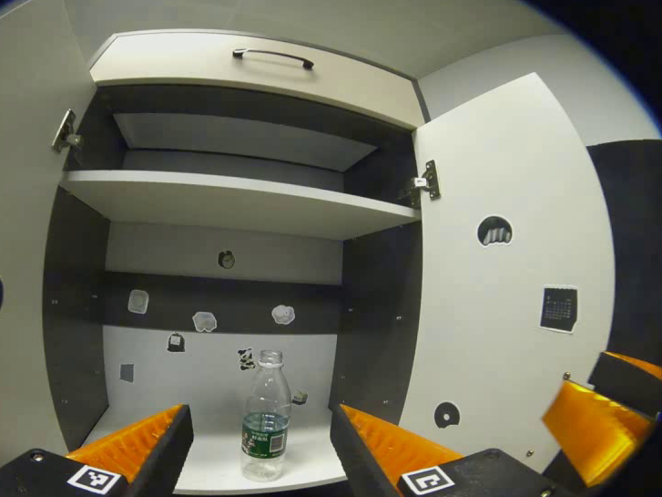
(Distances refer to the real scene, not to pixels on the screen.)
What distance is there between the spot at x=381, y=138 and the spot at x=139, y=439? 51.2 centimetres
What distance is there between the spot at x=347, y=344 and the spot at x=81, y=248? 50.2 centimetres
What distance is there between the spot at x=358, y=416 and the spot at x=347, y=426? 1.2 centimetres
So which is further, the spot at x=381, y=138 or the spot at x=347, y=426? the spot at x=381, y=138
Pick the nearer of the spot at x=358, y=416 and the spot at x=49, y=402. the spot at x=358, y=416
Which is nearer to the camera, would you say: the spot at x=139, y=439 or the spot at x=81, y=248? the spot at x=139, y=439
